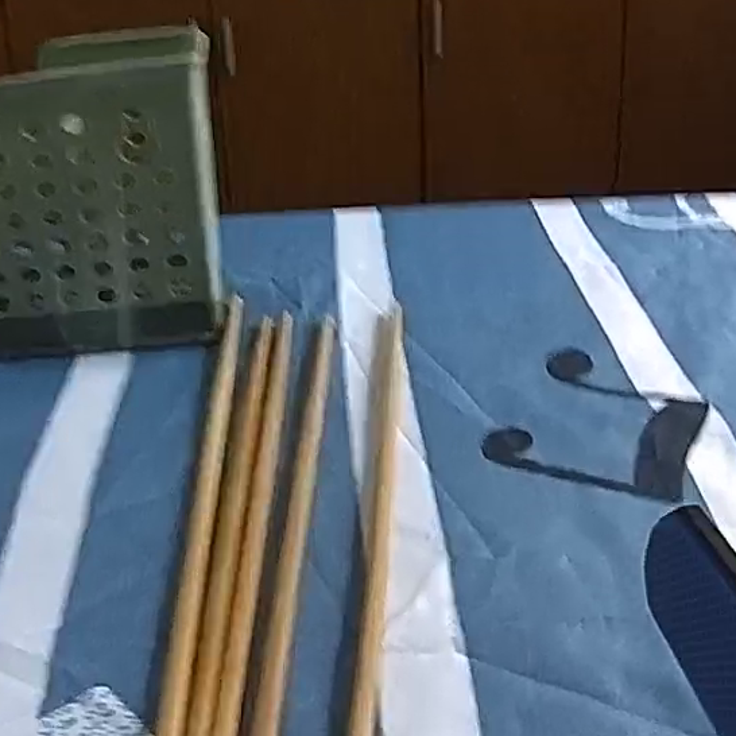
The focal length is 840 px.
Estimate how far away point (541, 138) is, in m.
1.589
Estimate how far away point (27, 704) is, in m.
0.224
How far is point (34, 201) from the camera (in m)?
0.366
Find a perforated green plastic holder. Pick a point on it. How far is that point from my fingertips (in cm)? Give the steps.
Where the fingertips would meet: pixel (313, 511), depth ≈ 12.9 cm
Perforated green plastic holder: pixel (77, 170), depth ≈ 36.0 cm
Forward = object depth - fingertip depth = 36.0 - 12.9 = 23.1 cm
Right of the fingertips ≈ -10.3 cm
Down from the fingertips ≈ -8.6 cm
Total distance = √(forward² + right² + down²) = √(23.1² + (-10.3)² + (-8.6)²) = 26.7 cm
